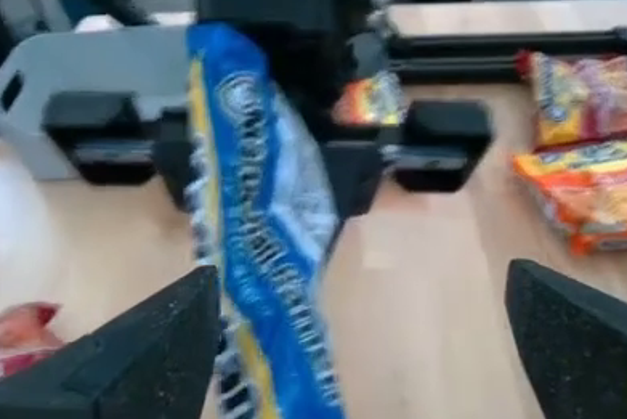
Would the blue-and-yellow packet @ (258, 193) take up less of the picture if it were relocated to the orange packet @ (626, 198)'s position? yes
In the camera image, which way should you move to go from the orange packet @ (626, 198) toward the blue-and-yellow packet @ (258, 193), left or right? left
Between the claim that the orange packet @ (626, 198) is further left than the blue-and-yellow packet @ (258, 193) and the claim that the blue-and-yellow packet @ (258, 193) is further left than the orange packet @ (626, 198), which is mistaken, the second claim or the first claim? the first claim
